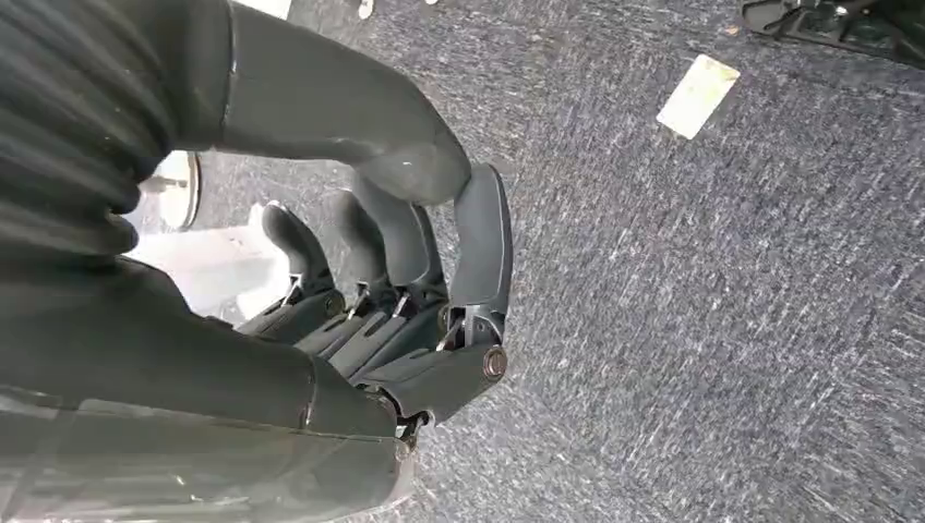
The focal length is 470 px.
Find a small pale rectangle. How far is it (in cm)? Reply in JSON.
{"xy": [705, 86], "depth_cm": 56.6}
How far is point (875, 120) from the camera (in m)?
0.470
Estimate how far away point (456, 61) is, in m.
0.806
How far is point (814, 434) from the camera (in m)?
0.508
